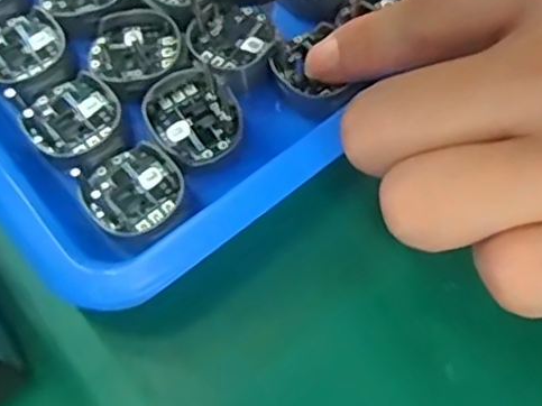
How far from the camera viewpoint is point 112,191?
0.675ft

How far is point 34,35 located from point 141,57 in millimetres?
32

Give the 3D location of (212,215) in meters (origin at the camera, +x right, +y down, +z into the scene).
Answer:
(-0.014, 0.003, 0.187)

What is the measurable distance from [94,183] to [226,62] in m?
0.051

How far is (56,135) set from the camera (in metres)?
0.213

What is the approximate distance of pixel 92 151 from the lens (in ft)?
0.678

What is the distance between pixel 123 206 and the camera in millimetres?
204

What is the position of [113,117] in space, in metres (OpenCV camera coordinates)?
(-0.044, -0.025, 0.214)

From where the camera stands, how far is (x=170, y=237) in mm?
184

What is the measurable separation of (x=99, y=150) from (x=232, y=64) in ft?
0.150

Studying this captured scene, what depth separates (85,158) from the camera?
20.6 cm

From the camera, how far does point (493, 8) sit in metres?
0.155

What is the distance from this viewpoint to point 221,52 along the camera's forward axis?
0.721 feet

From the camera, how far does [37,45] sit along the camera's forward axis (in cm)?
22.5

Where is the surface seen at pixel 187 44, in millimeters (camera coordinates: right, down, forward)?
(-24, -48, 219)
